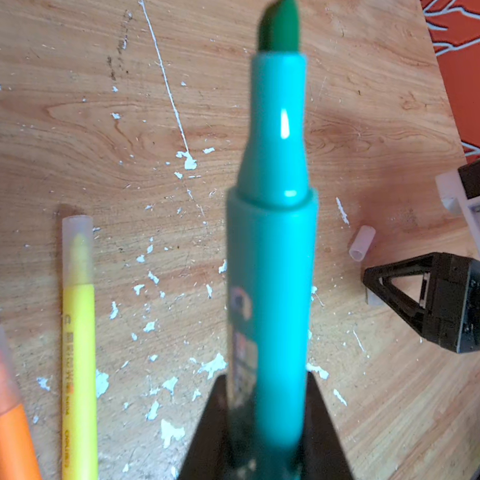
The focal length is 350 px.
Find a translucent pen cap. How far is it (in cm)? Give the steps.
Pixel: (77, 226)
Edges: (77, 216), (77, 284)
Size in the image = 284 − 216 = 68 px
Actual size ≈ 3.5 cm
Depth = focal length × actual size / size in the image = 350 × 3.5 / 68 = 18.0 cm
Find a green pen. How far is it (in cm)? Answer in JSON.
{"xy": [271, 196], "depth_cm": 5.5}
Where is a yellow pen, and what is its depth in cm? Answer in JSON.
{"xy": [80, 463], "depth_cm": 16.8}
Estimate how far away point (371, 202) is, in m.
0.396
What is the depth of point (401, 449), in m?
0.326
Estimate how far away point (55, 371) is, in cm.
18.0
